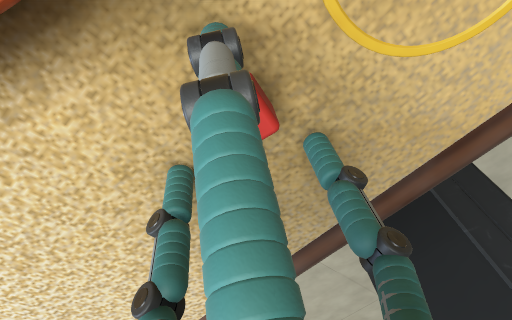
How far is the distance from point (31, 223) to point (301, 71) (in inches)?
7.66

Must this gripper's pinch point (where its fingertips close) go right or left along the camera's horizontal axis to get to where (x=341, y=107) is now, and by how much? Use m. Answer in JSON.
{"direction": "right", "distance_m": 0.058}

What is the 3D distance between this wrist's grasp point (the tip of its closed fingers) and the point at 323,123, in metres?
0.052

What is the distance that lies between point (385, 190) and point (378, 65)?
0.100m

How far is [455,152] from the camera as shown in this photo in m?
0.233

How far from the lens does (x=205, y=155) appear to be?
2.52 inches

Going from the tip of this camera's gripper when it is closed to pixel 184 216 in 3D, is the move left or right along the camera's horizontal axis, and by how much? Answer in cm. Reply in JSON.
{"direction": "left", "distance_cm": 2.9}

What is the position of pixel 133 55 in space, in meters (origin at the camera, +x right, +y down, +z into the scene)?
(-0.058, -0.050, 0.153)

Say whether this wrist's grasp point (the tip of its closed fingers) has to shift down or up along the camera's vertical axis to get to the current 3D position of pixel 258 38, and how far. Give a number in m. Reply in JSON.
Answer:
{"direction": "up", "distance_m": 0.045}

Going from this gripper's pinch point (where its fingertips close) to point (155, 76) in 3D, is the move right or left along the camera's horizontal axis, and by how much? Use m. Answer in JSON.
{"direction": "left", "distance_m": 0.042}

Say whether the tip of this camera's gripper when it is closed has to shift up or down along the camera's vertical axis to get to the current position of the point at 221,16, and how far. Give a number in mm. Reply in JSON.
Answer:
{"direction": "up", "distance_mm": 52}

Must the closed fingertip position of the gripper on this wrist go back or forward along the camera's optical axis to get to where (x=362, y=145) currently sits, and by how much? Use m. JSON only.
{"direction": "forward", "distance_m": 0.031}

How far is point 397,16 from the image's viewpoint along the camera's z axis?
0.522 feet

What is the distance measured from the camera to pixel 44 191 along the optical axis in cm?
19.4

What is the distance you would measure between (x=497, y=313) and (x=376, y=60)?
1.461ft

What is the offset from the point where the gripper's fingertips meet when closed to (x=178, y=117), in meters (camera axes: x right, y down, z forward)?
(-0.034, -0.010, 0.001)

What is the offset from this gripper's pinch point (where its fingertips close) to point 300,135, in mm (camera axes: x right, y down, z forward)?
(35, -1, 20)

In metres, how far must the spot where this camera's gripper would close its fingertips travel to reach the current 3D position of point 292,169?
0.052

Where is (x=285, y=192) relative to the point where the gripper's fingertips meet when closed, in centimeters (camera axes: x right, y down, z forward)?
(2.9, 3.6, 4.7)

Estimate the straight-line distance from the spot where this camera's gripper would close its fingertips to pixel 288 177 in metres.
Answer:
0.055
